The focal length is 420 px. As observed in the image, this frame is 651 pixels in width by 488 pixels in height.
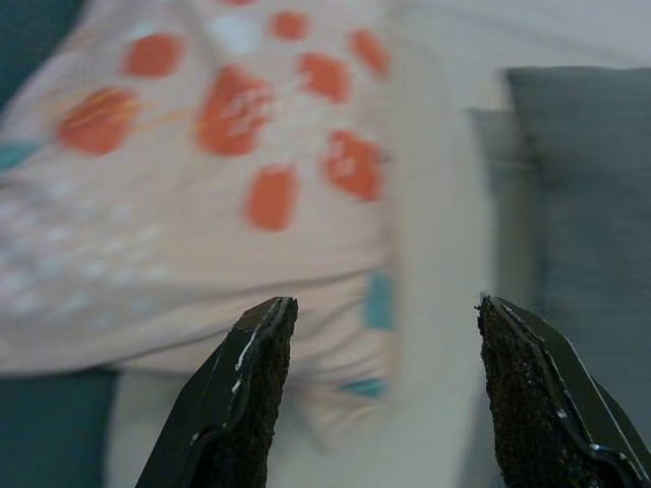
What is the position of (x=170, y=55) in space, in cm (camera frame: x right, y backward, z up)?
(-13.8, -37.4, 16.9)

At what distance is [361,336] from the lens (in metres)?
0.36

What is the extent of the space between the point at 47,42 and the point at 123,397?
0.36m

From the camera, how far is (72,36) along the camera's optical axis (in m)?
0.40

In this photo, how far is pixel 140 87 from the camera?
35.4cm

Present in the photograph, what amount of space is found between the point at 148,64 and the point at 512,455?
0.40 metres

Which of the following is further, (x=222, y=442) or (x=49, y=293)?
(x=49, y=293)

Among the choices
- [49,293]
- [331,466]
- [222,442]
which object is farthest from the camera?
[331,466]

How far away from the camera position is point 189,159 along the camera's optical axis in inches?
13.20

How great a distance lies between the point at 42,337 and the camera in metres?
0.29

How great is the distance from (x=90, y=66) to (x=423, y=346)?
15.43 inches

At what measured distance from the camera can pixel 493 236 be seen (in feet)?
1.40

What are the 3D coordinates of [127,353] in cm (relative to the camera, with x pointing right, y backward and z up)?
(-15.0, -31.8, -8.5)

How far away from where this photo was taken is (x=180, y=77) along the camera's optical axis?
0.36 m

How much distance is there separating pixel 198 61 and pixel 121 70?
66 mm

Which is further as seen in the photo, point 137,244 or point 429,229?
point 429,229

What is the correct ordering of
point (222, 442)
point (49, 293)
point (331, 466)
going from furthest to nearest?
1. point (331, 466)
2. point (49, 293)
3. point (222, 442)

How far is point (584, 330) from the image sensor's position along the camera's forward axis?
28.3 cm

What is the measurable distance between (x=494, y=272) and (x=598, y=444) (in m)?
0.37

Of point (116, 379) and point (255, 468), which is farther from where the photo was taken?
point (116, 379)

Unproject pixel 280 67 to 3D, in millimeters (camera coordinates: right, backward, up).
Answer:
(-41, -397, 168)

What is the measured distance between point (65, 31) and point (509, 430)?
0.50 metres

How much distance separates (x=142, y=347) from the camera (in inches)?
12.57
